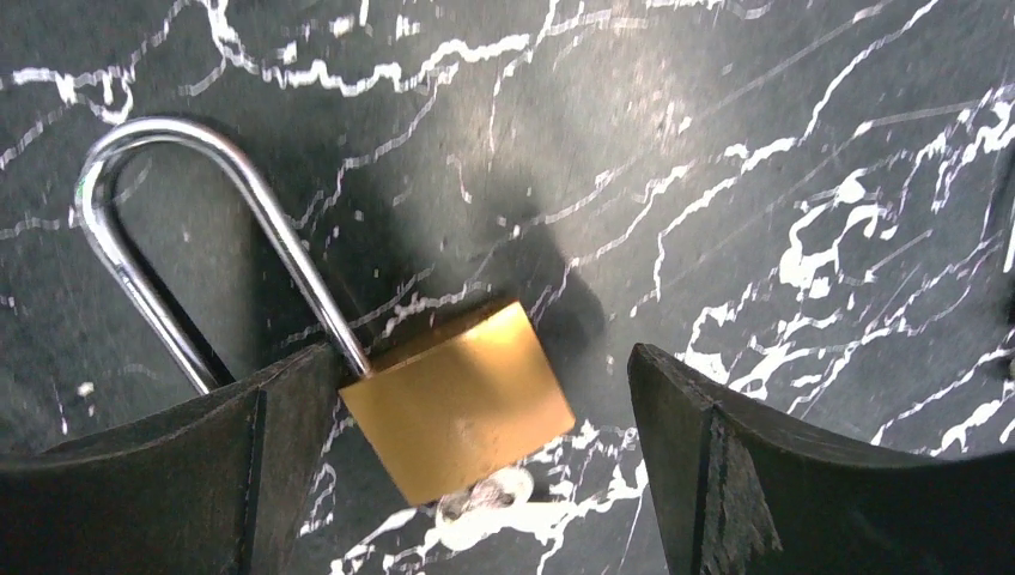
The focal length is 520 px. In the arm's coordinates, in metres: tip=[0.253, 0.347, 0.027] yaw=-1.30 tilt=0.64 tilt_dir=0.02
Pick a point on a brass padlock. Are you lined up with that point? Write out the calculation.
Brass padlock: at (460, 403)
Spot straight below the gripper: (481, 354)
Gap right in the image ≈ -0.007 m
Gap up in the image ≈ -0.013 m
Image right, in the arm's axes = (cos(yaw), sin(yaw)) = (cos(-1.30), sin(-1.30)) = (0.267, -0.964)
Image up, in the arm's axes = (-sin(yaw), cos(yaw)) = (0.964, 0.267)
Move = gap right * image right + gap up * image up = -0.007 * (0.267, -0.964) + (-0.013) * (0.964, 0.267) = (-0.014, 0.003) m
Goal = tip + move = (0.253, 0.347) + (-0.014, 0.003) = (0.239, 0.350) m
Distance to move = sqrt((-0.014)^2 + 0.003^2) = 0.014 m
Lined up (within 0.02 m)? 0.014 < 0.02, so yes
